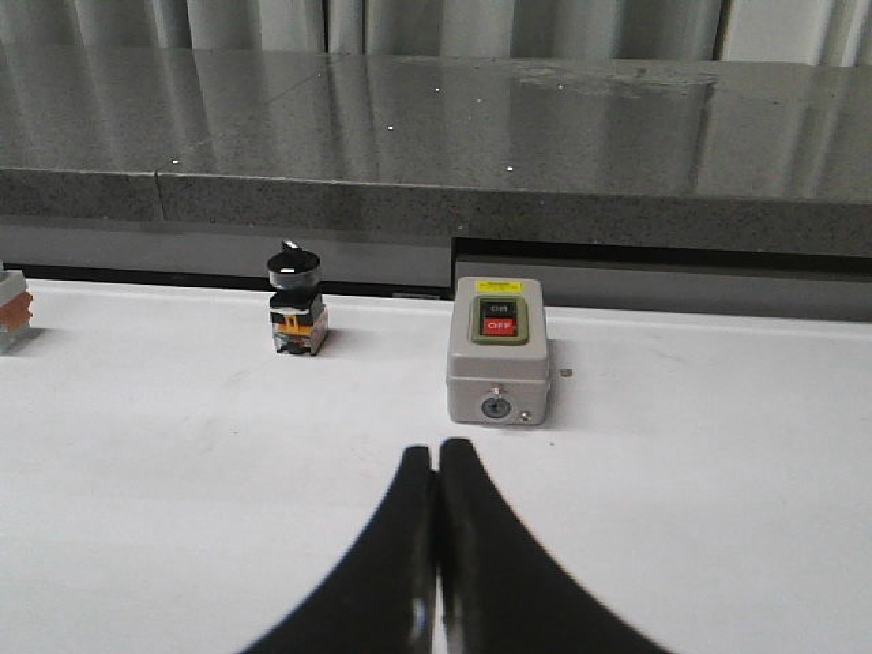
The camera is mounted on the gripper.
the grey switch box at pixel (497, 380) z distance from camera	37.6 centimetres.
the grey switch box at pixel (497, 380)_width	5.6 centimetres.
